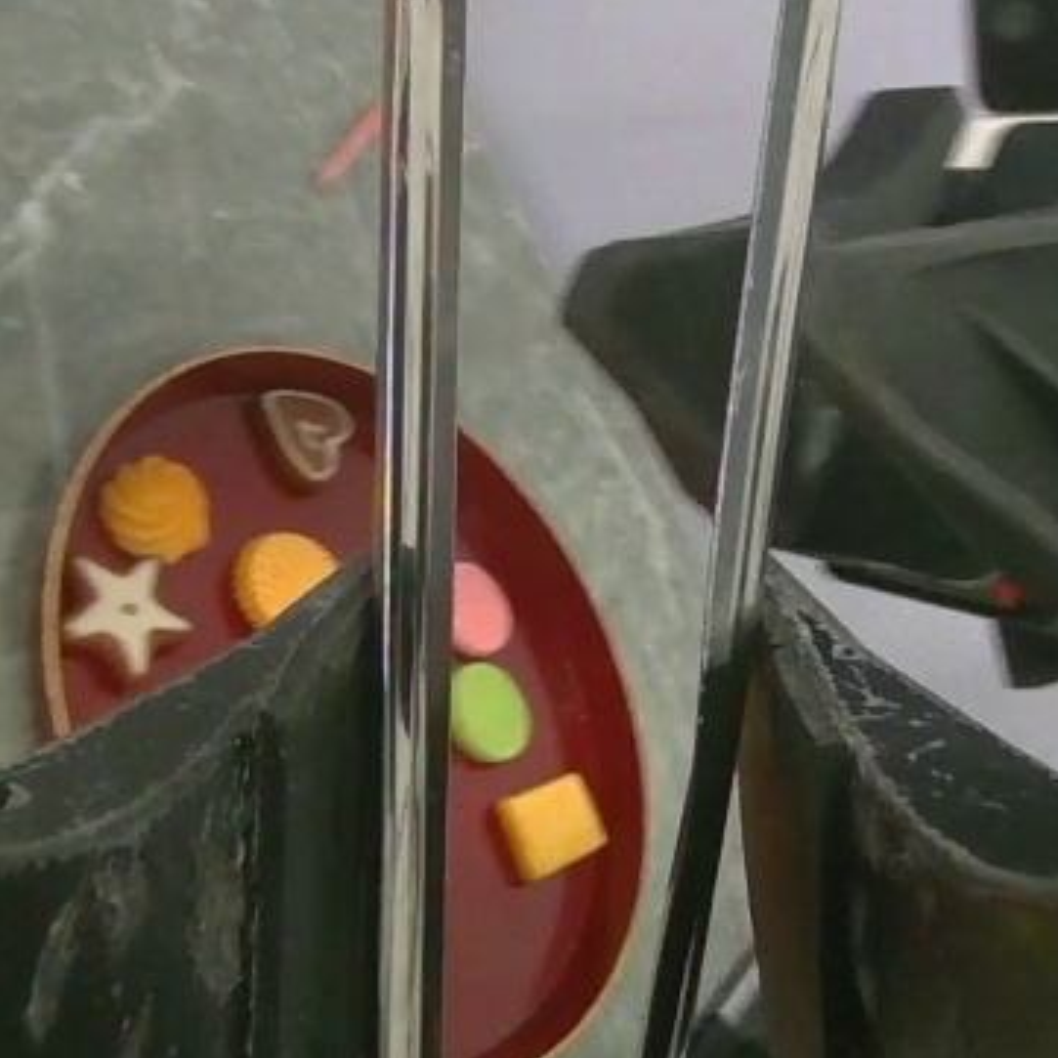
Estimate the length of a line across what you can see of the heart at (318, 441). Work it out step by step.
Real span ≈ 4.1 cm
Edges: (293, 391), (335, 475)
Span in pixels = sqrt((335 - 293)^2 + (475 - 391)^2) = 94 px
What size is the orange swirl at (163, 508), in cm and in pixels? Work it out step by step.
Real span ≈ 4.0 cm
Edges: (101, 508), (209, 508)
Span in pixels = 209 - 101 = 108 px
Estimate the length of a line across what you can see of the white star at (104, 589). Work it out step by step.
Real span ≈ 3.7 cm
Edges: (76, 561), (153, 638)
Span in pixels = sqrt((153 - 76)^2 + (638 - 561)^2) = 109 px
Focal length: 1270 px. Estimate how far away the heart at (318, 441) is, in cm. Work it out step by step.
Depth = focal length * real span / span in pixels = 1270 * 4.1 / 94 = 55.4 cm
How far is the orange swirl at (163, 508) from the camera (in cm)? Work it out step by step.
Depth = focal length * real span / span in pixels = 1270 * 4.0 / 108 = 47.0 cm
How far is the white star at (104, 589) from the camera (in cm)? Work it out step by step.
Depth = focal length * real span / span in pixels = 1270 * 3.7 / 109 = 43.1 cm
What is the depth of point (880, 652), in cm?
81.0
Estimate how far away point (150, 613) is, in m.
0.44
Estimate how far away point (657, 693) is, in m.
0.69
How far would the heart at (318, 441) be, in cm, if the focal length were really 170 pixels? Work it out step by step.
Depth = focal length * real span / span in pixels = 170 * 4.1 / 94 = 7.4 cm
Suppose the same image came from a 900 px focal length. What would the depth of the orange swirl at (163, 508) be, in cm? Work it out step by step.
Depth = focal length * real span / span in pixels = 900 * 4.0 / 108 = 33.3 cm
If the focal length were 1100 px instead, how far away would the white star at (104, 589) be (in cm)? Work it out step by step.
Depth = focal length * real span / span in pixels = 1100 * 3.7 / 109 = 37.3 cm
